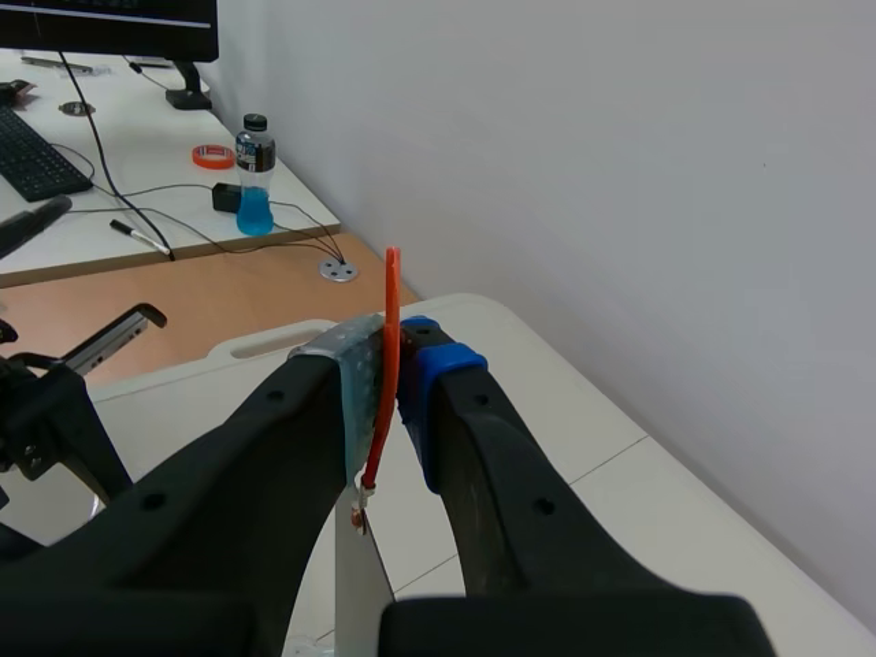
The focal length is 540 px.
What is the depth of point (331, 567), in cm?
37.7
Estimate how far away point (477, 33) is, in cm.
73.9
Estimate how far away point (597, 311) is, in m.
0.708
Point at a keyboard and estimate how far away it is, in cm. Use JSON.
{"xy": [41, 174], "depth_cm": 99.6}
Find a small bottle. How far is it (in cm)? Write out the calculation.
Location: (256, 149)
Edges: (255, 114), (257, 234)
Apparent size = sqrt((257 - 255)^2 + (234 - 114)^2) = 120 px
Real size ≈ 22.2 cm
Depth = focal length * real size / apparent size = 540 * 22.2 / 120 = 99.9 cm
